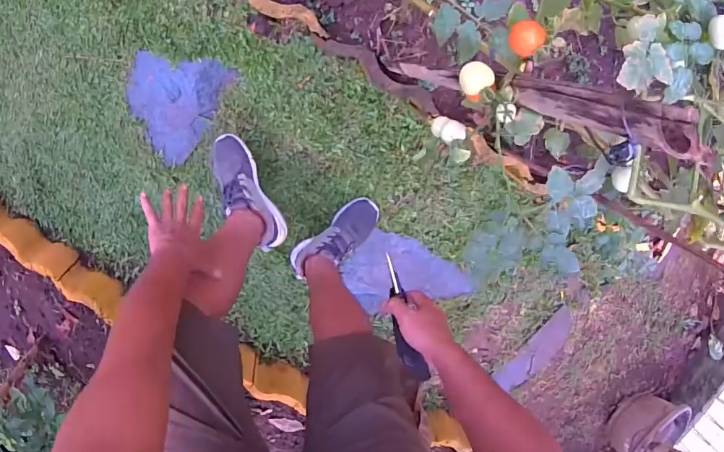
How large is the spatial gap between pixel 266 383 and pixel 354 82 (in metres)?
0.88

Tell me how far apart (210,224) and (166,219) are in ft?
1.61

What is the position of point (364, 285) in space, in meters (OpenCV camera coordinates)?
(0.008, 0.169, 1.257)

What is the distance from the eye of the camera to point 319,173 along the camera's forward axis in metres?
1.11

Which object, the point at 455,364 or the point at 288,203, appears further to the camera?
the point at 288,203

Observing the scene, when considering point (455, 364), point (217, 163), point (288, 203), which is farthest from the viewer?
point (288, 203)

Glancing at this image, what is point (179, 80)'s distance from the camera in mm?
973

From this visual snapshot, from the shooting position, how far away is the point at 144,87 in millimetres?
963

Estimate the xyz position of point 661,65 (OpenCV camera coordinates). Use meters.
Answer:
(0.170, -0.083, 0.197)

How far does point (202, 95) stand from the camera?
100.1 centimetres

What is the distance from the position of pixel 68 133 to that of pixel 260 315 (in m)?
0.75

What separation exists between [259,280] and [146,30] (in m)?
0.73

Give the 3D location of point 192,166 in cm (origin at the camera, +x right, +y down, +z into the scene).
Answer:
(-43.1, -14.0, 106.6)

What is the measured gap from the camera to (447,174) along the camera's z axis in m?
1.19

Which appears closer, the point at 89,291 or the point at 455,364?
the point at 455,364

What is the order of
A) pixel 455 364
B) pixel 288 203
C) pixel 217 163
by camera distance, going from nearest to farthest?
1. pixel 455 364
2. pixel 217 163
3. pixel 288 203

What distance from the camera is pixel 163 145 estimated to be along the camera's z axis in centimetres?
102.9

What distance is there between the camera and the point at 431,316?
59.7 cm

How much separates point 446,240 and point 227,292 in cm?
69.1

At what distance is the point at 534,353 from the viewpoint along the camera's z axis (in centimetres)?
152.1

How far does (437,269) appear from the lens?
127.8 centimetres

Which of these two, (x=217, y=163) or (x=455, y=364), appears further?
(x=217, y=163)

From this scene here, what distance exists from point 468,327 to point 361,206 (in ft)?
1.93
